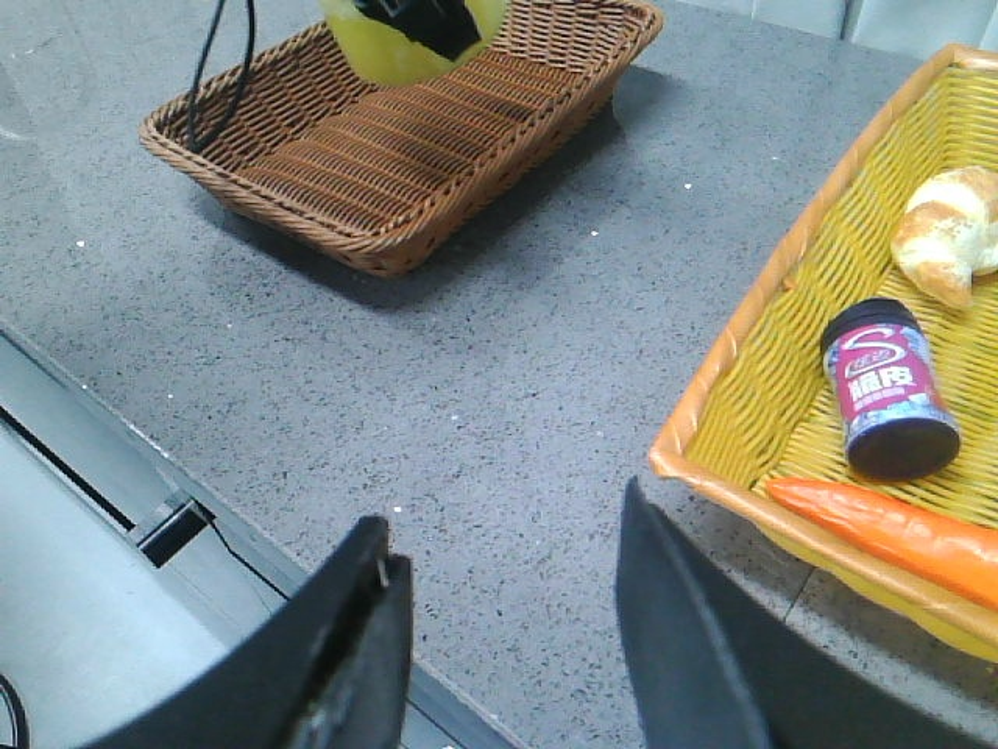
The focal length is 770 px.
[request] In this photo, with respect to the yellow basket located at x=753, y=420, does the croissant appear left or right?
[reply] right
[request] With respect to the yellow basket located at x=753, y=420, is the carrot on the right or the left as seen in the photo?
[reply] right
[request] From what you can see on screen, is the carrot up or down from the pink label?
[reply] down
